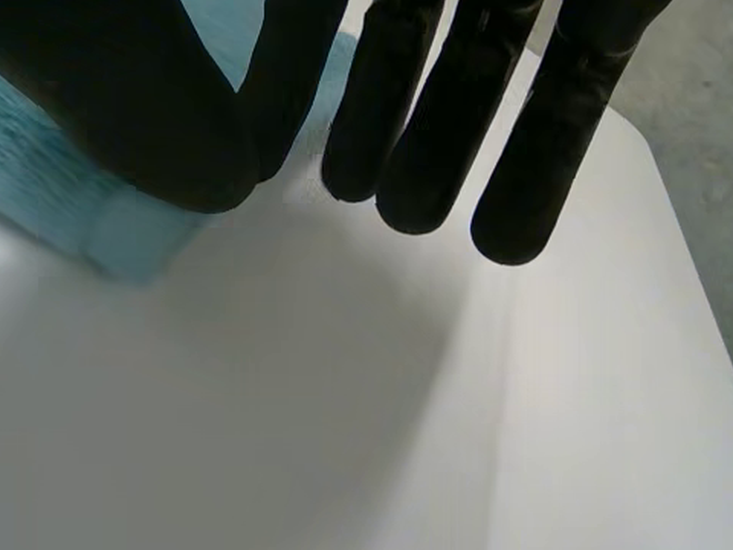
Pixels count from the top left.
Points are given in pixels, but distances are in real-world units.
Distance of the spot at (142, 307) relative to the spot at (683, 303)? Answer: Approximately 29.6 centimetres.
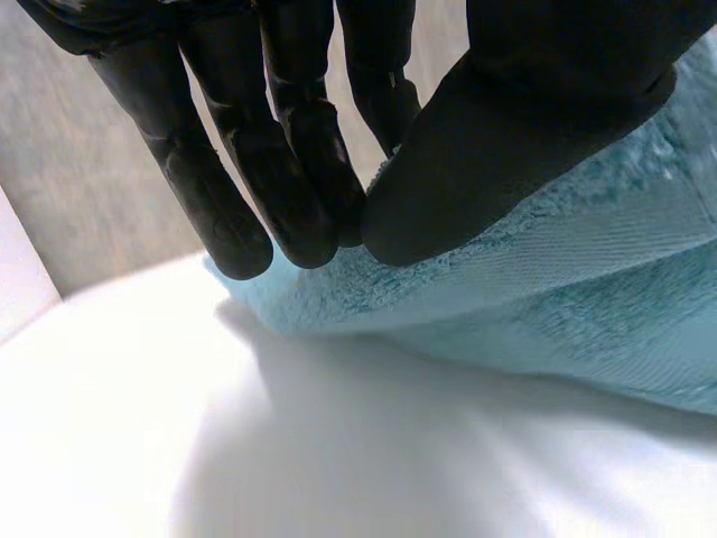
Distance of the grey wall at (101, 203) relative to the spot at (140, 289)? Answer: Approximately 15.9 centimetres.
